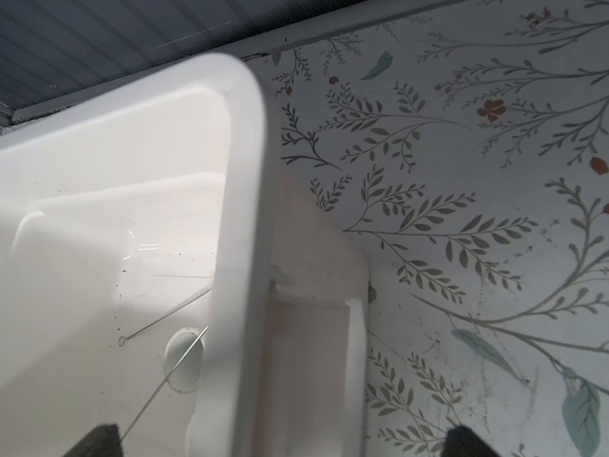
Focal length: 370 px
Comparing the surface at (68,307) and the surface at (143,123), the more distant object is the surface at (68,307).
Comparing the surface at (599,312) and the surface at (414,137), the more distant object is the surface at (414,137).
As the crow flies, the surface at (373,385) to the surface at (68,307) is 292 millimeters.
